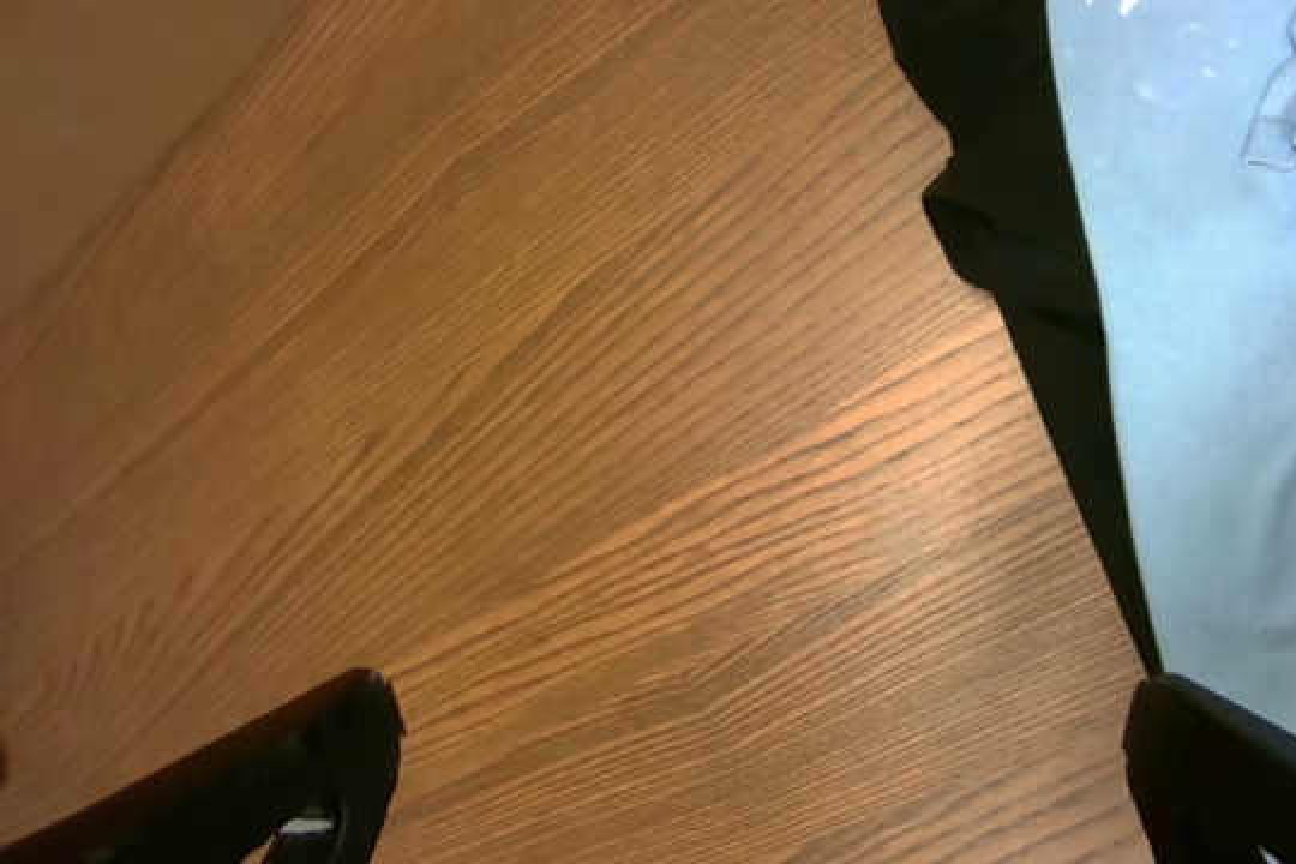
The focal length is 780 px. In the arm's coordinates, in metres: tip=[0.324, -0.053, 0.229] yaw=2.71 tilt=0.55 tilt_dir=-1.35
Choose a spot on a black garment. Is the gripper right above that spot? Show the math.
Black garment: pixel (973, 44)
Where the gripper would land: (969, 514)
Error right in the image ≈ 0.003 m
Error up in the image ≈ 0.185 m
Image right, in the arm's axes = (cos(yaw), sin(yaw)) = (cos(2.71), sin(2.71)) = (-0.908, 0.418)
Image up, in the arm's axes = (-sin(yaw), cos(yaw)) = (-0.418, -0.908)
Move = error right * image right + error up * image up = 0.003 * (-0.908, 0.418) + 0.185 * (-0.418, -0.908) = (-0.080, -0.167) m
New position = tip + move = (0.324, -0.053) + (-0.080, -0.167) = (0.244, -0.220) m
Length of the move = sqrt((-0.080)^2 + (-0.167)^2) = 0.185 m
Lined up (within 0.02 m)? 0.185 >= 0.02, so no
